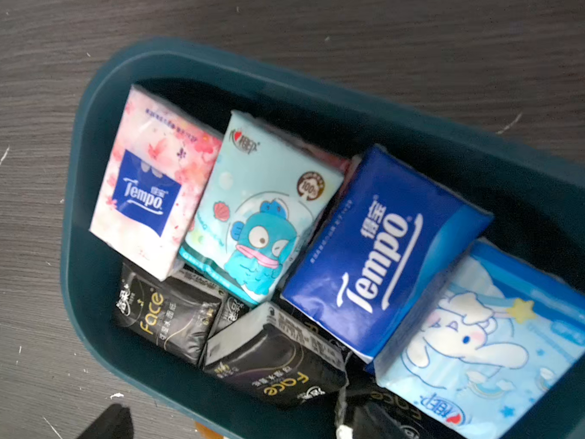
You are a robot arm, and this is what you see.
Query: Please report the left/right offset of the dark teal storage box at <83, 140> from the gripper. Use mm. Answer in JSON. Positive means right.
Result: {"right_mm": -80}
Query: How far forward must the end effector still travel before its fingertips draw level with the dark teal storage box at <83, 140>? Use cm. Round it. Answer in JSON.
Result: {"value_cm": 8}
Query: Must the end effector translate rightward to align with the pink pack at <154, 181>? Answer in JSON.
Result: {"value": false}
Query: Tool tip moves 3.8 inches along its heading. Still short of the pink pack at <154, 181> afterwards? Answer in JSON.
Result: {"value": false}
